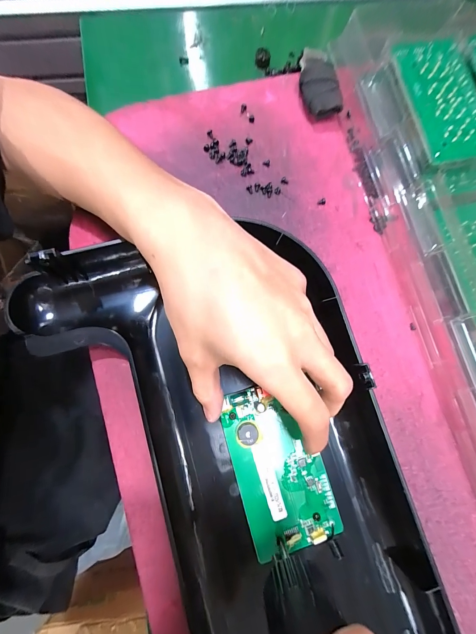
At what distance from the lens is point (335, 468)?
20.9 cm

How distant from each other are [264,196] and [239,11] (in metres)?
0.194

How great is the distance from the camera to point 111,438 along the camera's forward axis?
0.652 ft

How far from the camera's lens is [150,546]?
19.0cm

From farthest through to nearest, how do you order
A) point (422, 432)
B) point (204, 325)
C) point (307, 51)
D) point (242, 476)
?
point (307, 51) > point (422, 432) > point (242, 476) > point (204, 325)

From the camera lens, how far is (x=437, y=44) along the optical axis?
0.753 ft

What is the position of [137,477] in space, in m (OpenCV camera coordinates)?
(-0.069, 0.109, 0.196)

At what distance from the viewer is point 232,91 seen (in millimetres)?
256

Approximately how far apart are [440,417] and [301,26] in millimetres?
385

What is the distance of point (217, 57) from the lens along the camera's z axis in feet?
0.947

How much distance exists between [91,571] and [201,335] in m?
0.948

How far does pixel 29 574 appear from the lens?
294mm

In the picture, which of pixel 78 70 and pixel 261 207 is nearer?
pixel 261 207

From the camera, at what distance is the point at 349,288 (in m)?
0.234

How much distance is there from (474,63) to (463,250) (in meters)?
0.157

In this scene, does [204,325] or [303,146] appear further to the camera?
[303,146]

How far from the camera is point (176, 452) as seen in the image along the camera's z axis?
20.2 centimetres

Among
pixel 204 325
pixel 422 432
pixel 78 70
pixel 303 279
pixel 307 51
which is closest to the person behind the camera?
pixel 204 325

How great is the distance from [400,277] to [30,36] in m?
0.426

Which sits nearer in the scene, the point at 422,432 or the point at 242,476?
the point at 242,476

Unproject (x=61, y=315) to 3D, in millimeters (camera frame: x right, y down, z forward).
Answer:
(-122, -1, 200)

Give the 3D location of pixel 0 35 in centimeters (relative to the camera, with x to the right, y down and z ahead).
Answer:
(-23.4, -27.8, 28.4)

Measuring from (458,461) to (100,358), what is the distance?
276 millimetres
